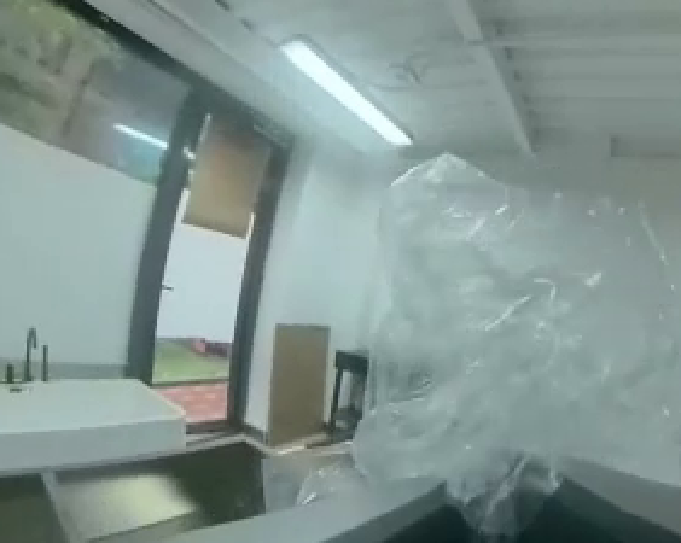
Give me the range from the camera to point (x=484, y=37).
Options: 1.61 meters | 3.20 meters | 2.27 meters
1.61 meters
Measure point (x=254, y=187) to point (x=368, y=25), straight line.
Options: 2.28 meters | 1.50 meters
1.50 meters
What's the range from the camera to point (x=233, y=54)?
Options: 2.32 meters | 1.61 meters
2.32 meters
Tell me which of point (x=368, y=25) and point (x=182, y=319) is more distant from the lens.
Options: point (x=368, y=25) | point (x=182, y=319)
point (x=182, y=319)
How far off is point (x=513, y=102) from whoever took this picture?
Options: 7.15 meters | 2.08 meters | 13.25 meters | 3.86 meters
2.08 meters
Point (x=307, y=148) is how far from the camera?
Options: 6.49 meters | 3.08 meters | 4.47 meters
3.08 meters
